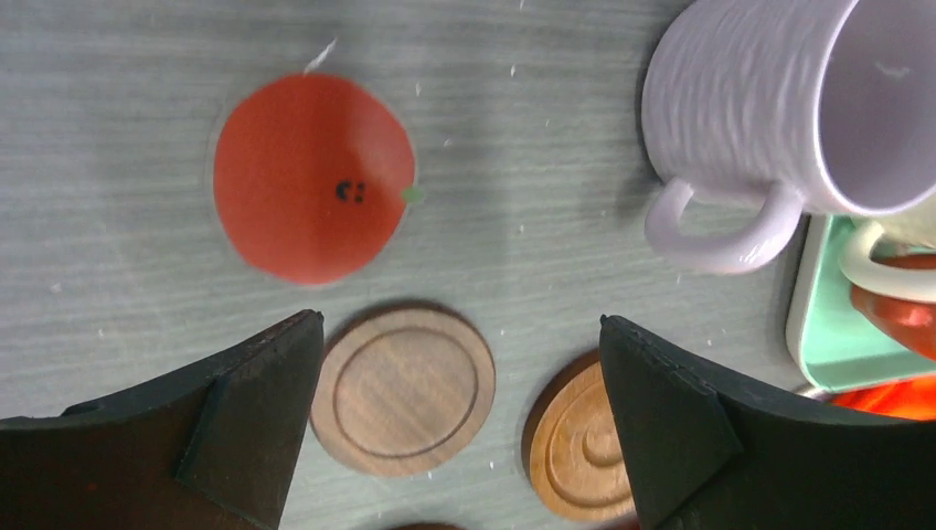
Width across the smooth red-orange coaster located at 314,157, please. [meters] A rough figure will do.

0.08

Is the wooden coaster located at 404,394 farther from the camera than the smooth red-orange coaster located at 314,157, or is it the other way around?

wooden coaster

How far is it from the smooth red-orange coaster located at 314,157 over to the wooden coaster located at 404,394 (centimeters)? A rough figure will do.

12

